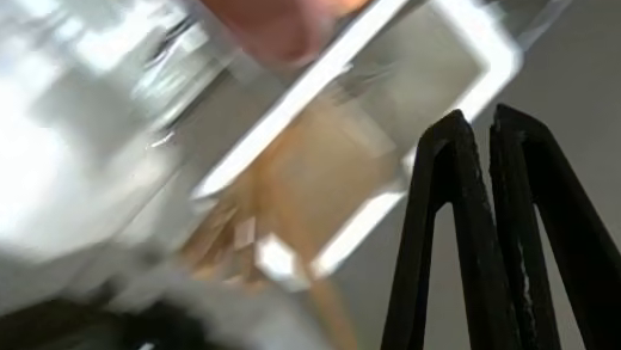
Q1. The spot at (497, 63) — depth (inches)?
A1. Roughly 16.4 in from the viewpoint.

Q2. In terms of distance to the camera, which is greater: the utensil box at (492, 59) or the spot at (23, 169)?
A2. It's the spot at (23, 169).

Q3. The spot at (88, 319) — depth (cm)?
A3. Depth: 80.0 cm.

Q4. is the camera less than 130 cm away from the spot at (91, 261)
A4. yes

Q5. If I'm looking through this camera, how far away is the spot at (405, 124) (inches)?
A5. The depth is 16.8 in.

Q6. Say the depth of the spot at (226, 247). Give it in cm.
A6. It's roughly 33.2 cm from the lens.

